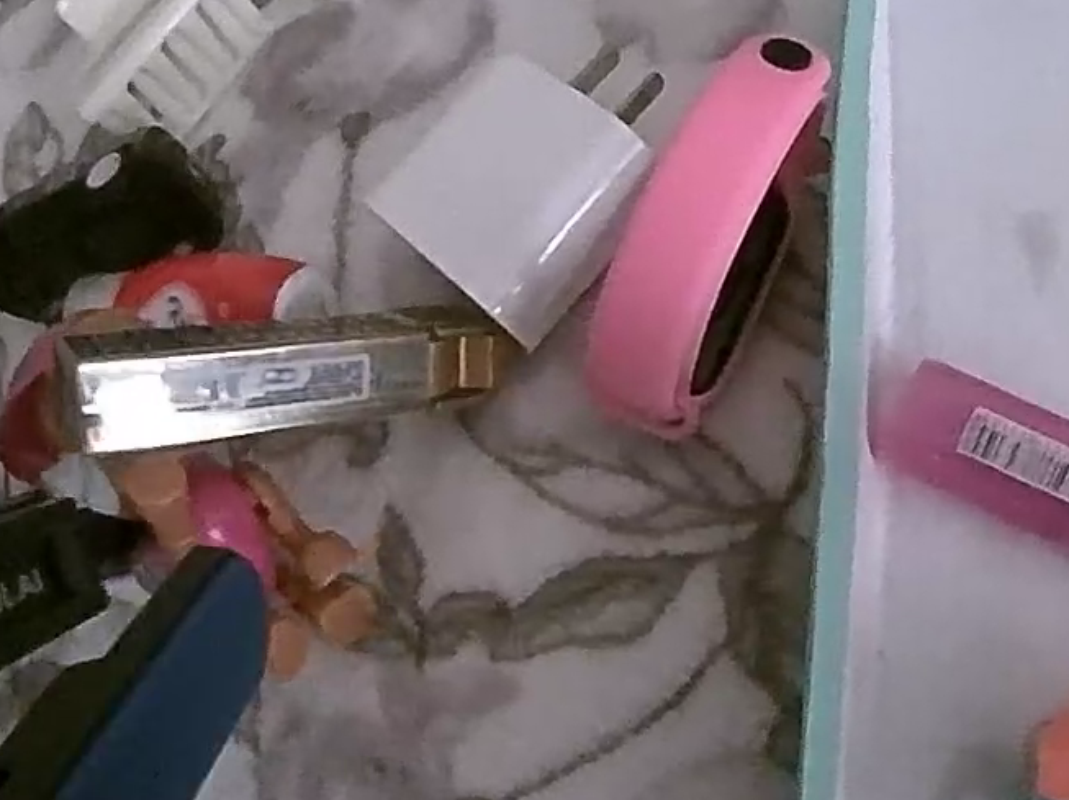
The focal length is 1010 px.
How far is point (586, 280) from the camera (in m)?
0.189
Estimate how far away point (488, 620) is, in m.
0.173
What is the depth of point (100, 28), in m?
0.231
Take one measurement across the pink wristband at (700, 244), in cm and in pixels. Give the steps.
Actual size ≈ 6.6 cm
Opposite edges: (625, 420), (789, 38)
Size in the image = √((789 − 625)² + (420 − 38)²) = 416 px
